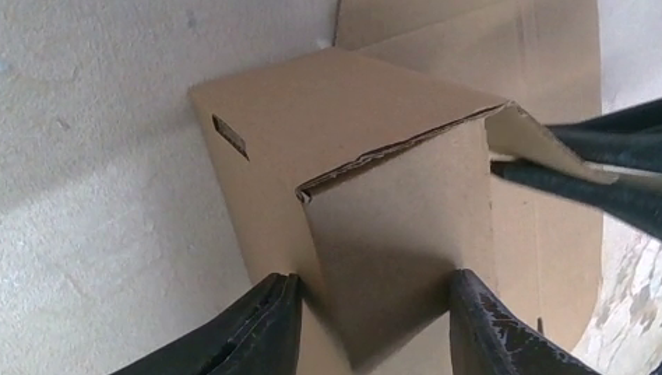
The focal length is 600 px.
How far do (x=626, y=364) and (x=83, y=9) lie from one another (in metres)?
0.414

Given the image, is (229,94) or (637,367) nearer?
(229,94)

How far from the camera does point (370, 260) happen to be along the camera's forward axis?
12.8cm

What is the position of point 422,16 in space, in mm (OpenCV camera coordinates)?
(35, -65, 227)

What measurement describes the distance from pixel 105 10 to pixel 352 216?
0.098 meters

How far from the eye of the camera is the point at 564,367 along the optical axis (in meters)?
0.082

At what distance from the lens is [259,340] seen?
0.101 m

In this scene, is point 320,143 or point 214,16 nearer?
point 320,143

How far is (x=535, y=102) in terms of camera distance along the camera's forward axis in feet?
0.907

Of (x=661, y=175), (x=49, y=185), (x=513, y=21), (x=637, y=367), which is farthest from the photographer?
(x=637, y=367)

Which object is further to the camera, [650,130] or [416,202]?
[650,130]

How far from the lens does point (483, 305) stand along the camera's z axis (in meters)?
0.112

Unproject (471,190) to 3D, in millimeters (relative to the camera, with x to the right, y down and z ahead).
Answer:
(33, 1, 138)

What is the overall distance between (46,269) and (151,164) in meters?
0.042

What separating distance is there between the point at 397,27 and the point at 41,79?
4.67 inches

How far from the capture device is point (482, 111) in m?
0.137

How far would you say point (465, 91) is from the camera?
0.489 feet

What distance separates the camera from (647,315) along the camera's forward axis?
1.347 ft

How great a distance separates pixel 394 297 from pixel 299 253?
0.023 meters

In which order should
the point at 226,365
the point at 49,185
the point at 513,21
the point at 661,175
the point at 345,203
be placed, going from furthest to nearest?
the point at 513,21, the point at 49,185, the point at 661,175, the point at 345,203, the point at 226,365

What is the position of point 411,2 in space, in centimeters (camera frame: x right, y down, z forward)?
(3.1, -6.9, 22.2)

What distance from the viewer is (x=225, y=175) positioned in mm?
187

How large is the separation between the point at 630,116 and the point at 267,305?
138 mm
